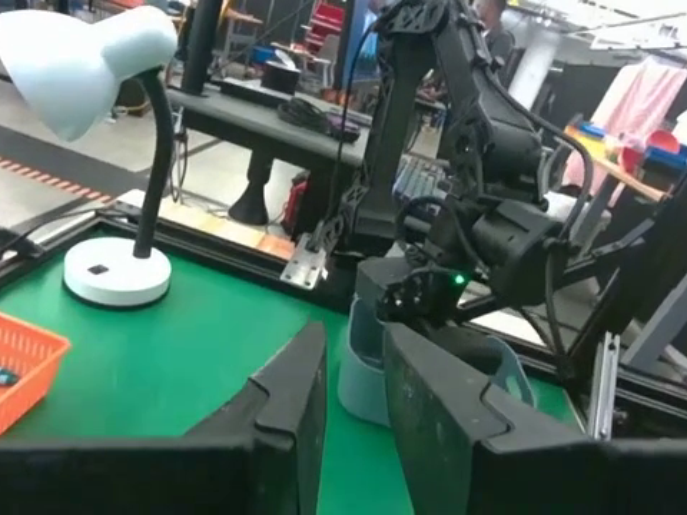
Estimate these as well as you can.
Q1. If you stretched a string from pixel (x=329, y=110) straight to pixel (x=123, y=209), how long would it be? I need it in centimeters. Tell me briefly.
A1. Roughly 65.0 cm in a straight line.

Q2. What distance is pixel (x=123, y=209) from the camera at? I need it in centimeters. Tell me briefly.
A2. 69.5 cm from the camera.

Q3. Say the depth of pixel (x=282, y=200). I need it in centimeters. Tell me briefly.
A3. Estimated at 308.4 cm.

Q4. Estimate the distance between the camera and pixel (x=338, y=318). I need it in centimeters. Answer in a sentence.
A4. Its depth is about 65.7 cm.

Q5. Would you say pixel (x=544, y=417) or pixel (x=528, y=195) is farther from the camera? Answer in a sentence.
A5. Pixel (x=528, y=195) is further.

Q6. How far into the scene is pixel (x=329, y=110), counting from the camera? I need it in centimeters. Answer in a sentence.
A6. Pixel (x=329, y=110) sits about 118.5 cm away.

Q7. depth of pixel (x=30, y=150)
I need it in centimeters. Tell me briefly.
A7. Estimated at 277.1 cm.

